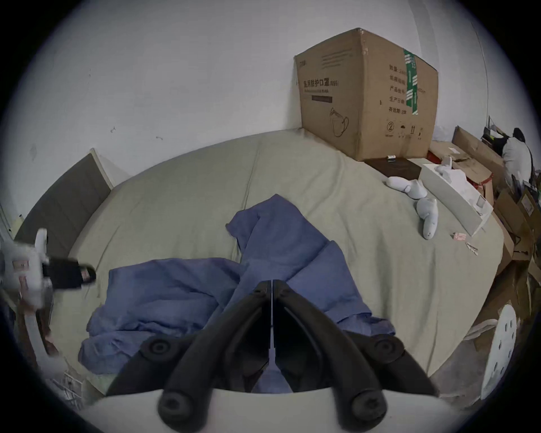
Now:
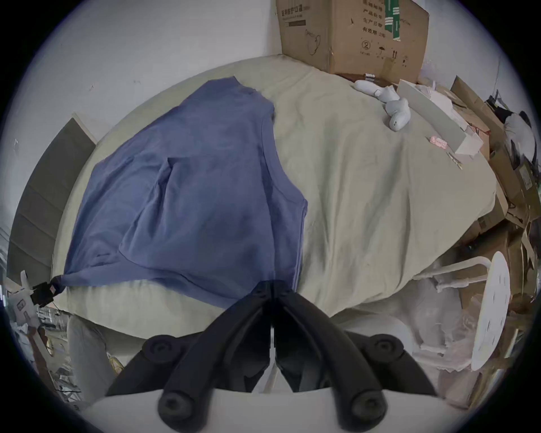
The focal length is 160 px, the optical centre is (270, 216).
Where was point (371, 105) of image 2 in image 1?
[405, 209]
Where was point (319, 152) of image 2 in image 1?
[375, 292]
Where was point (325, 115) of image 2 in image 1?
[373, 236]
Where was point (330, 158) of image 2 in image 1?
[384, 297]
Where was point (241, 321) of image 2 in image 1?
on the gripper
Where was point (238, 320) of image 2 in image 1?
on the gripper
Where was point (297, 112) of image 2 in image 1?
[347, 233]
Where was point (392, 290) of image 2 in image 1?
hidden
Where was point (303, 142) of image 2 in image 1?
[360, 280]
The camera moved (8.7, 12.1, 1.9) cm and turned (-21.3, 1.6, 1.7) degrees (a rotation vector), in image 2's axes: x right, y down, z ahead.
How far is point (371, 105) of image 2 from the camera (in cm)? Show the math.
Match in image 1: (405, 209)
Lens distortion: too large to triangulate
Depth by eye ≈ 26.7 cm
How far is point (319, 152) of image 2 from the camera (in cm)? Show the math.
Match in image 1: (375, 292)
Lens distortion: too large to triangulate
Depth by eye ≈ 20.5 cm
